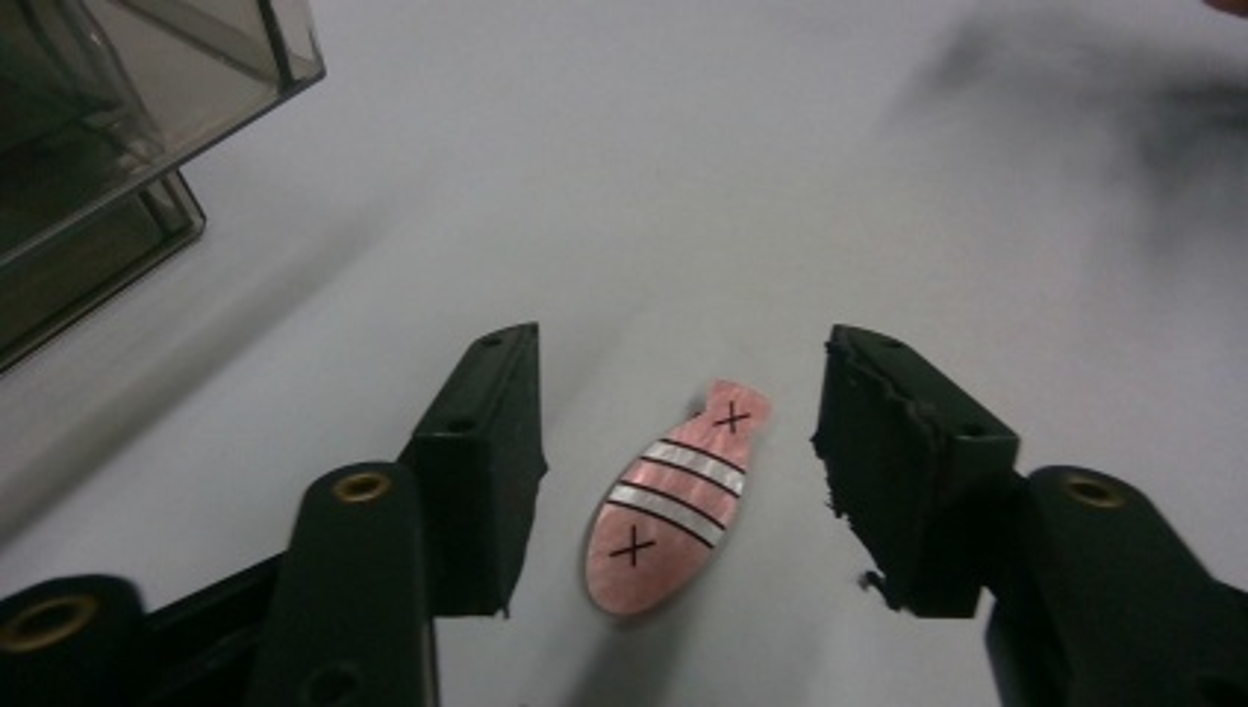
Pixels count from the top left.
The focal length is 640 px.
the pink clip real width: 25 millimetres
